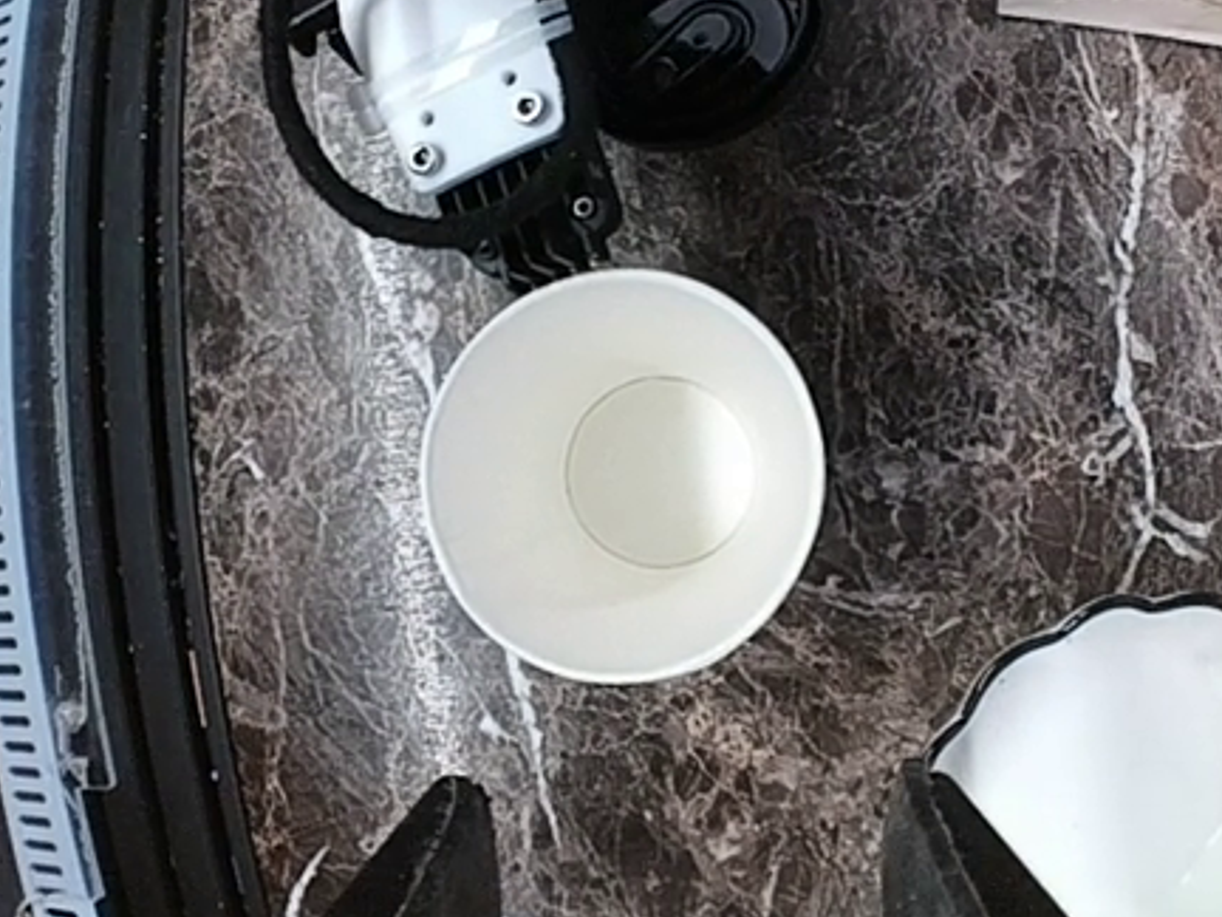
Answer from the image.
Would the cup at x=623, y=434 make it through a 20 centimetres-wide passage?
yes

